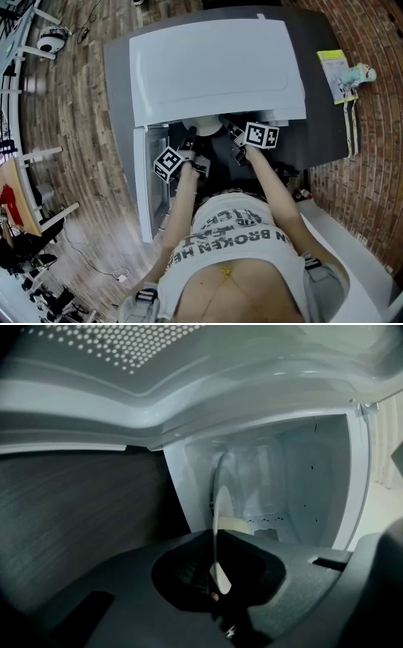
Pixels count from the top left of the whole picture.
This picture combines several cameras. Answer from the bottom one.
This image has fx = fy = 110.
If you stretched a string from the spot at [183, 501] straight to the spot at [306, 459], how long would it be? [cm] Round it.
Approx. 25 centimeters.
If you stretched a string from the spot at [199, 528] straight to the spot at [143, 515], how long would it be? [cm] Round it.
Approx. 8 centimeters.
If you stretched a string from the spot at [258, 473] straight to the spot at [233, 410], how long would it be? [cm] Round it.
Approx. 32 centimeters.
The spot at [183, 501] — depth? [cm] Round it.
Approx. 14 centimeters.
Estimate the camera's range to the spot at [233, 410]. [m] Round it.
Approx. 0.06 meters.
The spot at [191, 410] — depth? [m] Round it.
Approx. 0.06 meters.
